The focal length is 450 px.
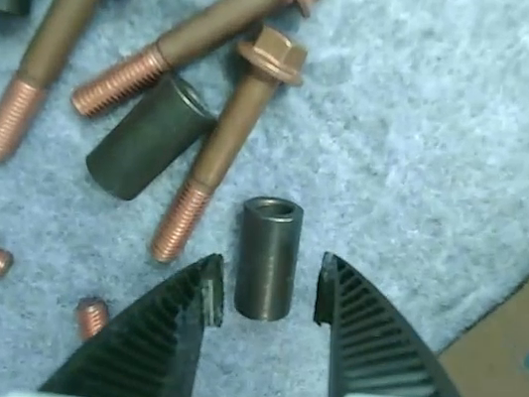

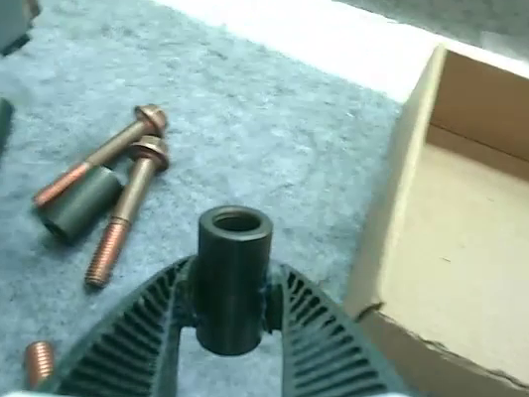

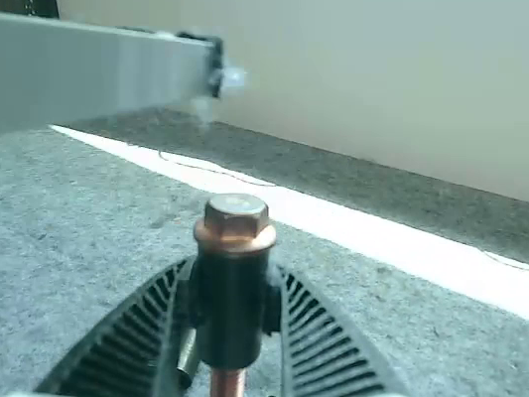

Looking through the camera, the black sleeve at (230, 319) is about 113 millimetres away.
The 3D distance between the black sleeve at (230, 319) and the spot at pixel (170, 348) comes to 23 millimetres.
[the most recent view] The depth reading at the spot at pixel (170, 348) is 93 millimetres.
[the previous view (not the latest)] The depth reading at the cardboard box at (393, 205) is 167 millimetres.
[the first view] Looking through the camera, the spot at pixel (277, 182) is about 136 millimetres away.
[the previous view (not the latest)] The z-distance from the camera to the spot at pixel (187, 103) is 248 millimetres.
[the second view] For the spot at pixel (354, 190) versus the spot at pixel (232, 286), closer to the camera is the spot at pixel (232, 286).
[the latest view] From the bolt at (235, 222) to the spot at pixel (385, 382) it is 46 millimetres.
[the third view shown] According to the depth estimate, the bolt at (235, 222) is 106 millimetres from the camera.
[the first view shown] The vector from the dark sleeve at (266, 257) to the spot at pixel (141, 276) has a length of 45 millimetres.
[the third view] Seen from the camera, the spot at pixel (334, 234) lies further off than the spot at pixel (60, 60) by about 288 millimetres.
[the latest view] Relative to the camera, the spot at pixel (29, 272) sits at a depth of 332 millimetres.
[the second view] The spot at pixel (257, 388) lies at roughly 173 millimetres from the camera.
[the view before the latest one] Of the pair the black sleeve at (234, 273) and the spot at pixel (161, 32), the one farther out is the spot at pixel (161, 32).
